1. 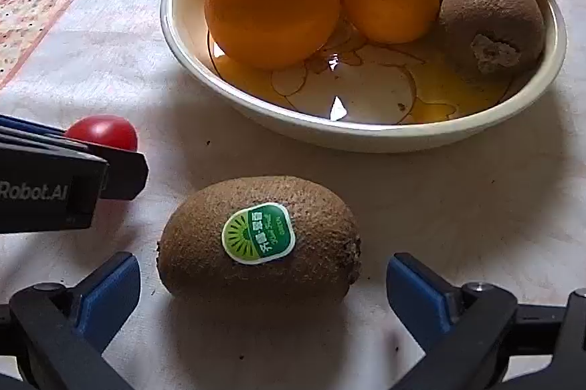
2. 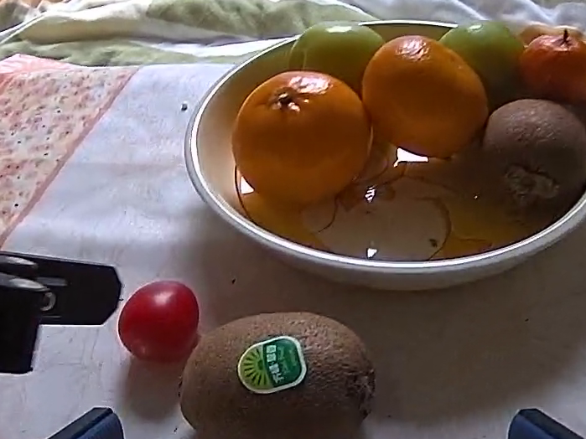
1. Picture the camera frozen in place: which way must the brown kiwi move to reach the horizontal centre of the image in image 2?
Left
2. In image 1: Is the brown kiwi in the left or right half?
Left
